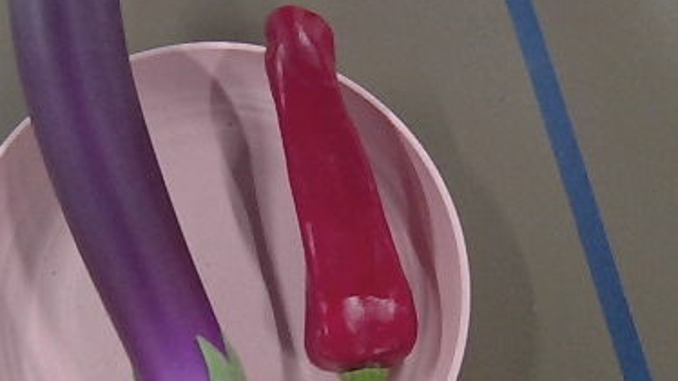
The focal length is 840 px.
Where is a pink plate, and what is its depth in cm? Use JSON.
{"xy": [42, 380], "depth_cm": 33.3}
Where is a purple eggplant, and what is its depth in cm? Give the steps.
Location: (86, 115)
Edges: (68, 223), (167, 193)
Apparent size = sqrt((167 - 68)**2 + (223 - 193)**2) = 103 px
Actual size ~ 3.7 cm
Depth = focal length * actual size / apparent size = 840 * 3.7 / 103 = 30.2 cm
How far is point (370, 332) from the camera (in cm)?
29.6
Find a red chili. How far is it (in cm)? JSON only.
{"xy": [359, 305], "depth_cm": 29.6}
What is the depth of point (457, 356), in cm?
29.7
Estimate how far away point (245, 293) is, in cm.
33.4
